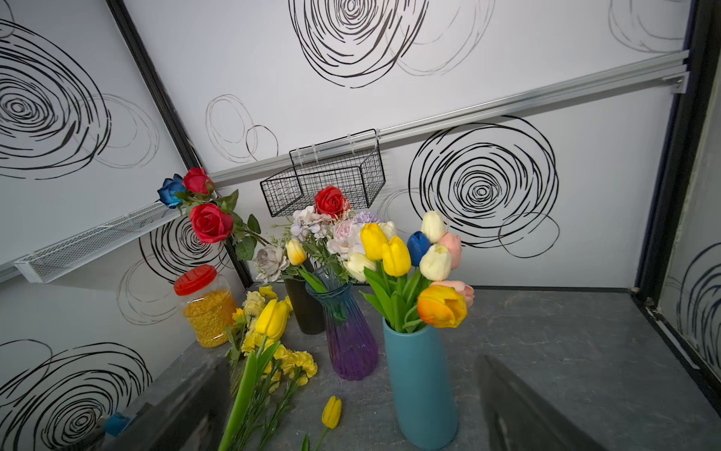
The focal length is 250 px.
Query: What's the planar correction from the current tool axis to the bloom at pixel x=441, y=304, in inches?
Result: 2.7in right / 2.0in down
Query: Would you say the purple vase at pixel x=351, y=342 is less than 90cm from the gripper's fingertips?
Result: yep
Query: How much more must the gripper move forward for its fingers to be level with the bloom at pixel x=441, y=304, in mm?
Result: about 88mm
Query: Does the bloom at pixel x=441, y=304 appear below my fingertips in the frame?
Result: nope
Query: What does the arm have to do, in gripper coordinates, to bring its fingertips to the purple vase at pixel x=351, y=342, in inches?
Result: 0.2in left / 13.0in down / 11.4in forward
